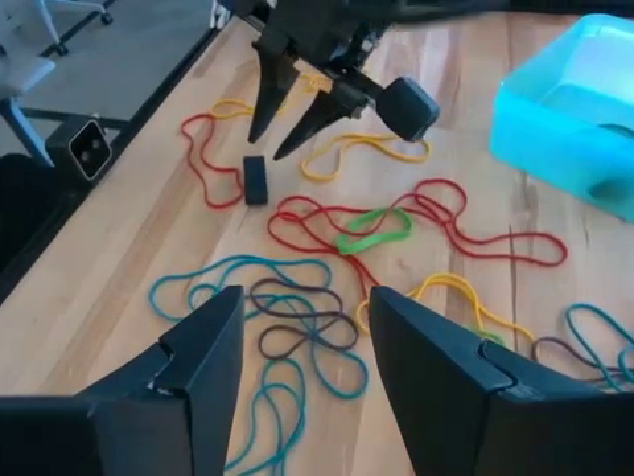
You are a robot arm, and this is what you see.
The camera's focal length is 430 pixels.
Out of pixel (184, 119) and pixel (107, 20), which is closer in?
Pixel (184, 119).
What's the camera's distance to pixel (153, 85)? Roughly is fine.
81 inches.
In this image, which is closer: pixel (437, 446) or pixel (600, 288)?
Pixel (437, 446).
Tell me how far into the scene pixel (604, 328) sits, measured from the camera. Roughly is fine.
12 inches.
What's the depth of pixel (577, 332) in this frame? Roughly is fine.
12 inches.
